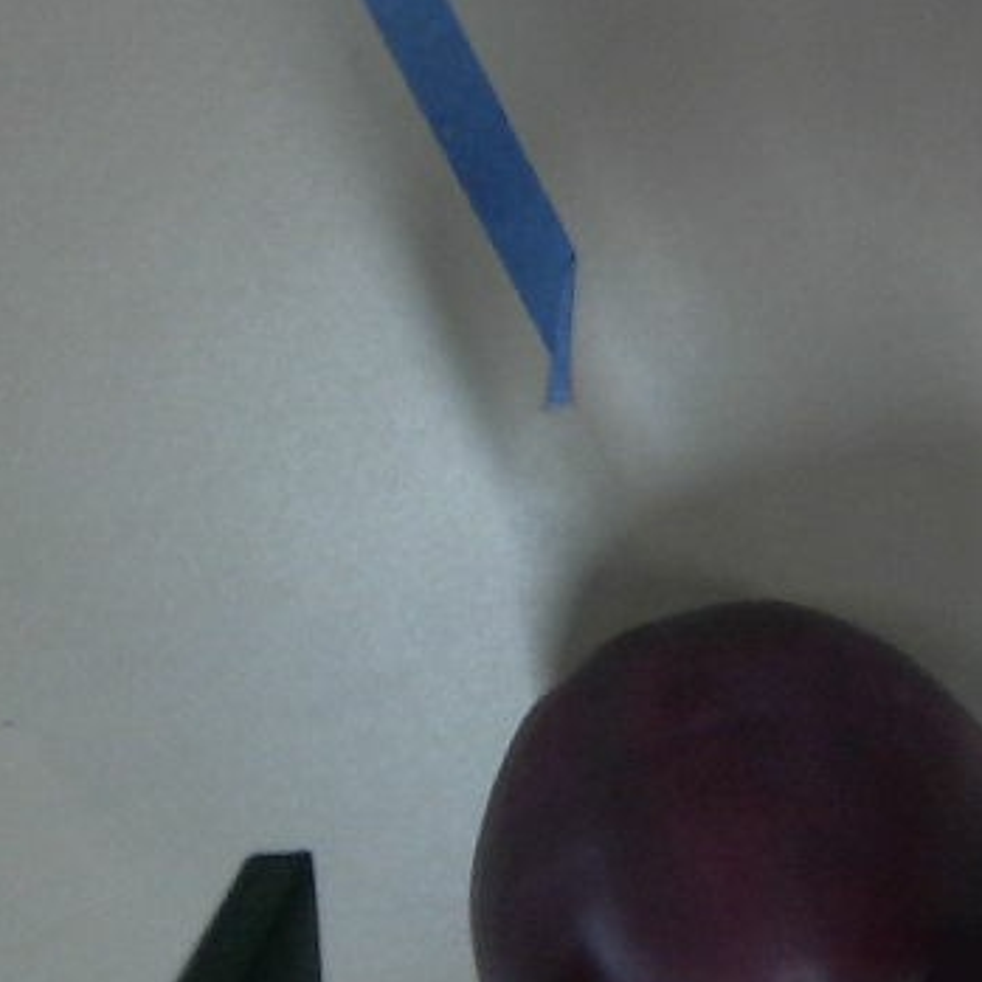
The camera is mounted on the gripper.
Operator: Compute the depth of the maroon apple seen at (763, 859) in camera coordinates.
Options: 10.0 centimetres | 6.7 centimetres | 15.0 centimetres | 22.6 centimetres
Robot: 15.0 centimetres
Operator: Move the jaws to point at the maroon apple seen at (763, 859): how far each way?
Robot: 0.6 centimetres right / 0.6 centimetres up
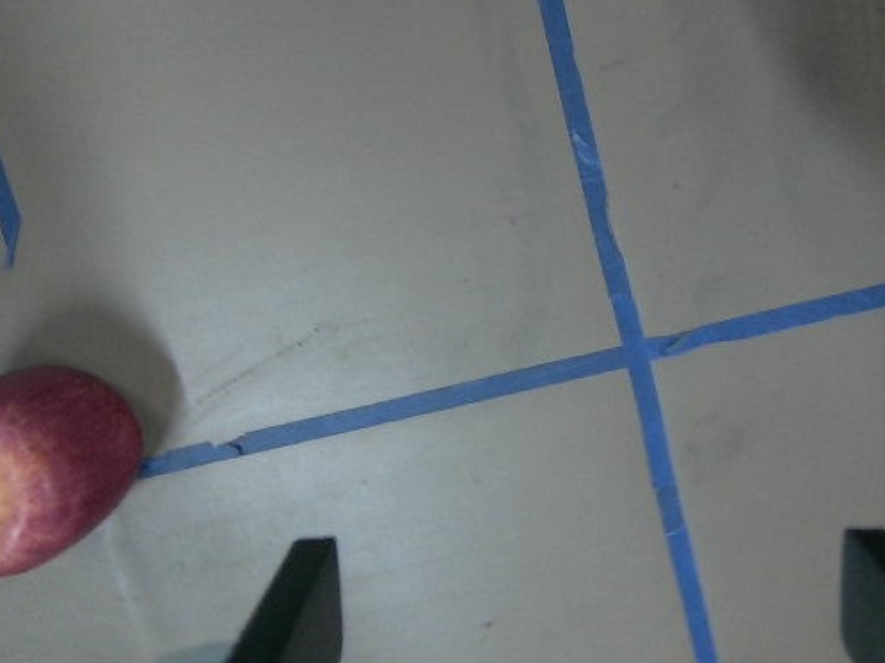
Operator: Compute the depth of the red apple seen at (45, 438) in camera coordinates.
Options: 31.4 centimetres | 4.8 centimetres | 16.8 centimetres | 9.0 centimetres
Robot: 31.4 centimetres
